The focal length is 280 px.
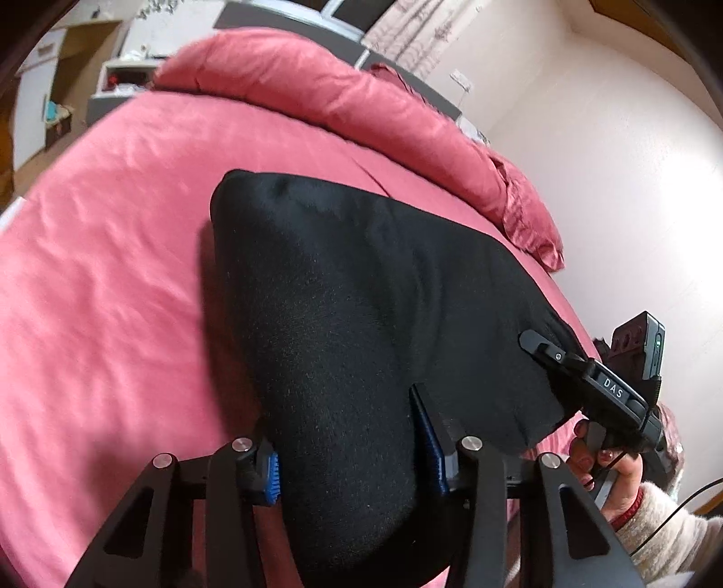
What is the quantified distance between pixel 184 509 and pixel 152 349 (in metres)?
0.114

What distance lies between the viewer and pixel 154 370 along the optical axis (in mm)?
130

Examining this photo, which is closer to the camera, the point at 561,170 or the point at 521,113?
the point at 561,170

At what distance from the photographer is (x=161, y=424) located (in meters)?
0.116

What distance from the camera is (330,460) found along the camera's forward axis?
0.080 m

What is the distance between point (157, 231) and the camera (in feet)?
0.576

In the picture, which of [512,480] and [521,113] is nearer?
[512,480]

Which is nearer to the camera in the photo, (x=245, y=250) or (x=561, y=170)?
(x=245, y=250)

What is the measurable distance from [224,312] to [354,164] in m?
0.432

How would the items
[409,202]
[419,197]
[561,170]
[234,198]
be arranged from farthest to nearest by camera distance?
[561,170] → [419,197] → [409,202] → [234,198]

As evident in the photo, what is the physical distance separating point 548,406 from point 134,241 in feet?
1.193

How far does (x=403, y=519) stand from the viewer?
0.074 metres

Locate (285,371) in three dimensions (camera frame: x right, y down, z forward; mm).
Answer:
(-25, 21, 97)

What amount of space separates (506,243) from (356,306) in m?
0.902

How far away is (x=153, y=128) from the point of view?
26.0 cm

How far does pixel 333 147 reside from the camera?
497 millimetres

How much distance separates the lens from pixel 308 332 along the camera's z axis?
106 millimetres

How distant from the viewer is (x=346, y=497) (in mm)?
75

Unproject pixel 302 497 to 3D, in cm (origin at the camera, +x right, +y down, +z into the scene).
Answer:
(-1.7, 6.0, 7.5)

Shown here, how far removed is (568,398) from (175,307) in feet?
1.078

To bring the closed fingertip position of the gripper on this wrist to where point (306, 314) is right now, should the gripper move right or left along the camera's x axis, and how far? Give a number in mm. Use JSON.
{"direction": "left", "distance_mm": 20}

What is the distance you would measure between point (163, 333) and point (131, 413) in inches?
2.14

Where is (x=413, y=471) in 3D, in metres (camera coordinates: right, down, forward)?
(0.021, 0.056, 0.086)

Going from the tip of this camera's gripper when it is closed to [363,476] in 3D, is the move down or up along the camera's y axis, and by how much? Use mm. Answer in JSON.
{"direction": "down", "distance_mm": 18}

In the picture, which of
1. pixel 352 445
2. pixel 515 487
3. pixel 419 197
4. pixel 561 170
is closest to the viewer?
pixel 515 487

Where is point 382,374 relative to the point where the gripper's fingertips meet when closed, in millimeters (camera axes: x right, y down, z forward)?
(11, -11, -21)

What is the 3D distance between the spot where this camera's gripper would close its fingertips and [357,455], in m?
0.049
